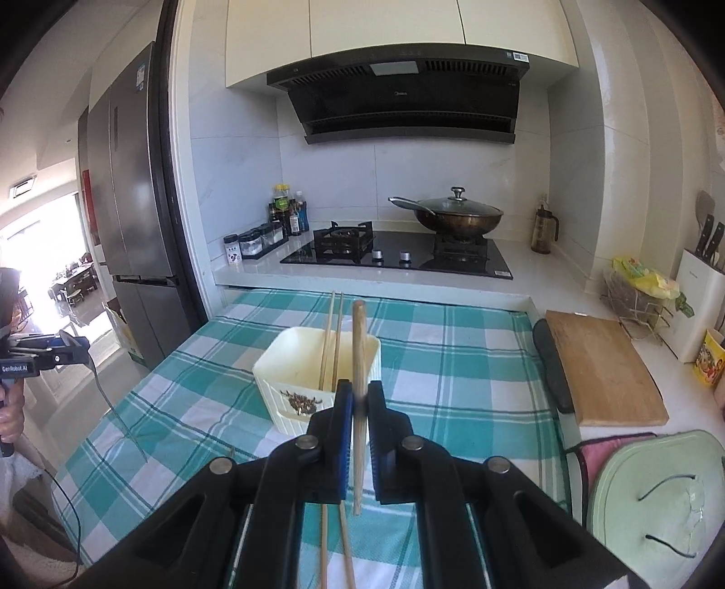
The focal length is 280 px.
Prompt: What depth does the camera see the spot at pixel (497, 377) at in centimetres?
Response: approx. 47.7 cm

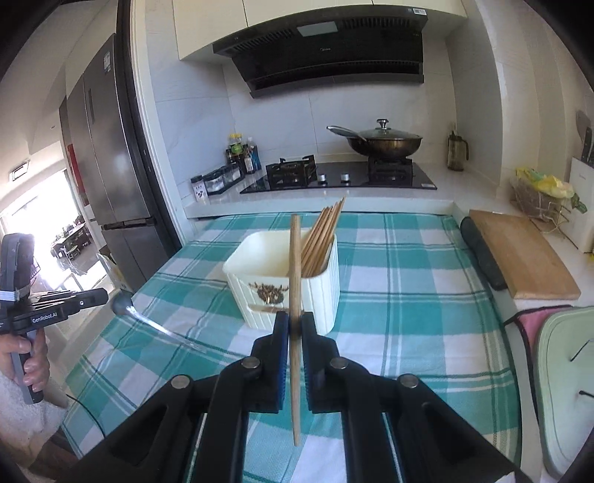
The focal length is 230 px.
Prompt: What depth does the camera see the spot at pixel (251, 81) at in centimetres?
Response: approx. 89.1 cm

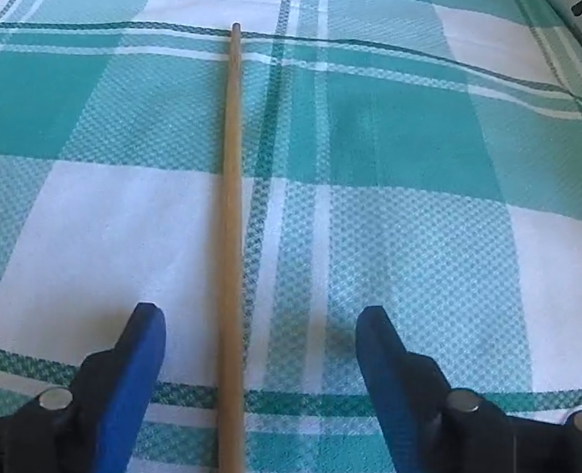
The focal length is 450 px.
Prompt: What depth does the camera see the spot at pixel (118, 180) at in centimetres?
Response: approx. 15.1 cm

